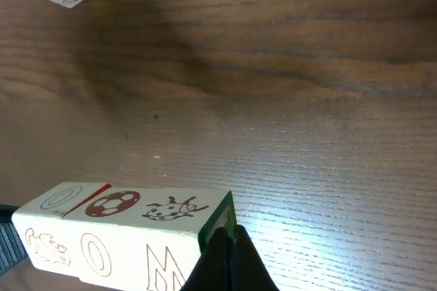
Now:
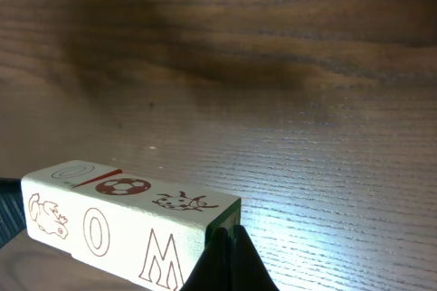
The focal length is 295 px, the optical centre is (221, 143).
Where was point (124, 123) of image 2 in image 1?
[131, 134]
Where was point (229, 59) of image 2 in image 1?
[227, 75]
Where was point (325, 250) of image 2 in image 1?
[318, 251]
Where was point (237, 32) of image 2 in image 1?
[234, 50]
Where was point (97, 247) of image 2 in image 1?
moved
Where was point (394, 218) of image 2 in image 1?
[380, 219]
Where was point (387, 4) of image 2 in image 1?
[367, 26]
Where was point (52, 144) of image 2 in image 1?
[62, 154]
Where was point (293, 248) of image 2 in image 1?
[288, 249]
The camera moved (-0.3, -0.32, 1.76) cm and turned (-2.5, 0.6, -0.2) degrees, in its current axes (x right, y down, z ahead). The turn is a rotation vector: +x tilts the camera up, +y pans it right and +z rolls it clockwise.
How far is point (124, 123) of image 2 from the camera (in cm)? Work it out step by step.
In image 1: (131, 134)
Lens distortion: small
Without the rotation = (131, 134) rotated by (2.5, -0.6, 0.2) degrees = (127, 121)
Disparity in x = 127 - 124 = 3 px, too small to triangulate
Depth ≈ 25.1 cm
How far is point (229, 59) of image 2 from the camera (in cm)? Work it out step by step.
In image 1: (227, 75)
Lens distortion: small
Without the rotation = (227, 75) rotated by (2.5, -0.6, 0.2) degrees = (224, 61)
Disparity in x = 224 - 229 = -5 px, too small to triangulate
Depth ≈ 20.6 cm
